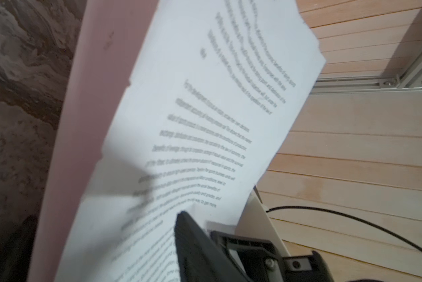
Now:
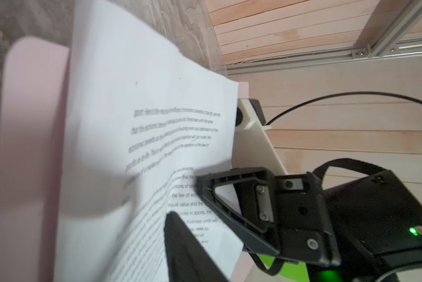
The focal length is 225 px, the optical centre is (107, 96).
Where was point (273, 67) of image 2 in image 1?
hidden
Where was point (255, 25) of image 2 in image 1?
hidden
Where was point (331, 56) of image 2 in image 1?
[356, 84]
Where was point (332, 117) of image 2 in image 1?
[357, 147]
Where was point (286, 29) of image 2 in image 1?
hidden
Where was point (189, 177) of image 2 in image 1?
moved
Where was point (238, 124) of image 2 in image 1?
moved
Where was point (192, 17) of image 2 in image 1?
hidden
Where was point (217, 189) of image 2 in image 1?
moved
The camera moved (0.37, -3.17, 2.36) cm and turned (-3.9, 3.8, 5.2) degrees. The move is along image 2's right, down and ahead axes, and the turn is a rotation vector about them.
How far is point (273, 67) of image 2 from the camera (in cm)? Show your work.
Same point in image 1: hidden, so can't triangulate
Estimated depth ≈ 77.5 cm
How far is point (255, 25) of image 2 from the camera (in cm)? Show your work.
Same point in image 1: hidden, so can't triangulate
Estimated depth ≈ 61.8 cm
